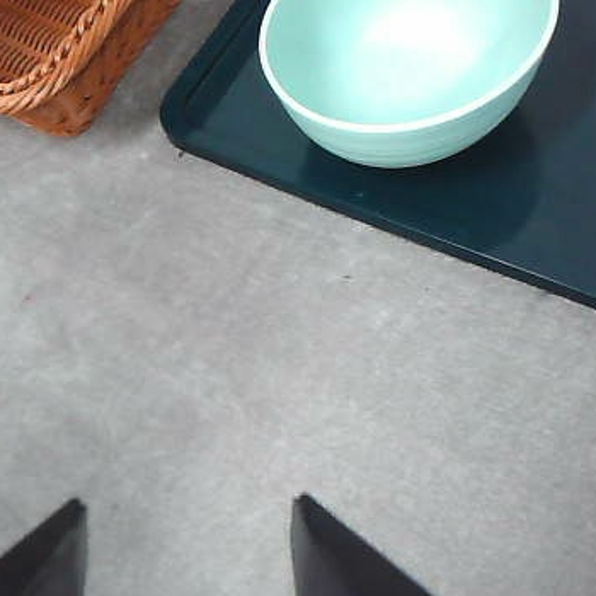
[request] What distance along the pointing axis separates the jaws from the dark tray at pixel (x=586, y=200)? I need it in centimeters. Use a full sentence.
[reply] The approach-axis offset between the TCP and the dark tray at pixel (x=586, y=200) is 21.6 centimeters.
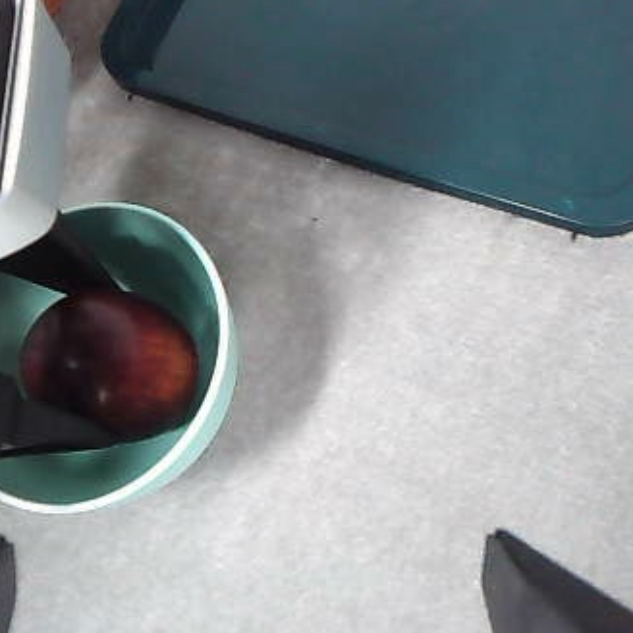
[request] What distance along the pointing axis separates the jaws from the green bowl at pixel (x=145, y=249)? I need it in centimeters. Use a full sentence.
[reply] The approach-axis offset between the TCP and the green bowl at pixel (x=145, y=249) is 23.3 centimeters.
